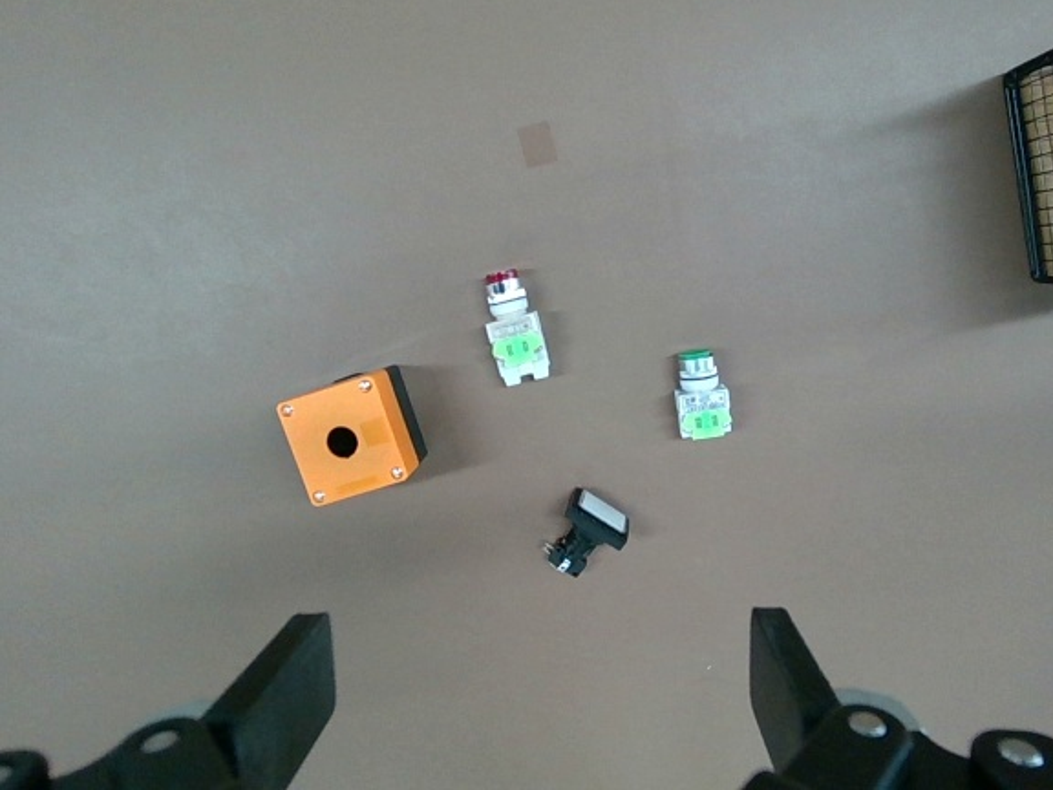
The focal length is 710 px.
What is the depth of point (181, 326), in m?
0.53
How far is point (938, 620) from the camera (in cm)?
56.9
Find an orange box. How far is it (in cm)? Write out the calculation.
Location: (355, 437)
Endpoints: (336, 384), (371, 490)
Apparent size = √((371 − 336)² + (490 − 384)²) = 112 px
Real size ≈ 7.6 cm
Distance from the camera = focal length × real size / apparent size = 710 × 7.6 / 112 = 48.2 cm
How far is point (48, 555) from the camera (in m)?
0.56
